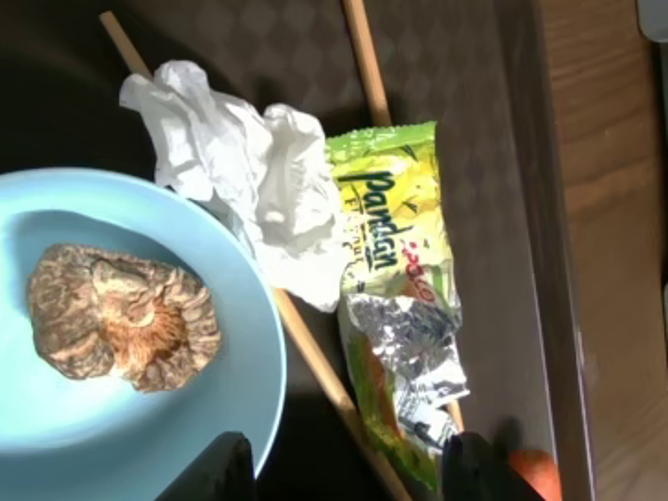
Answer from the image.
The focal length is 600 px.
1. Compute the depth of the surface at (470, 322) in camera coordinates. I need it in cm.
29 cm
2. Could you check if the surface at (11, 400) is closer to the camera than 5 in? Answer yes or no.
no
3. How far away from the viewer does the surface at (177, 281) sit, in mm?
194 mm
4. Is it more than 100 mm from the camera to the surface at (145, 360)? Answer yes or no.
yes
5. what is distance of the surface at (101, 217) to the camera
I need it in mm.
191 mm
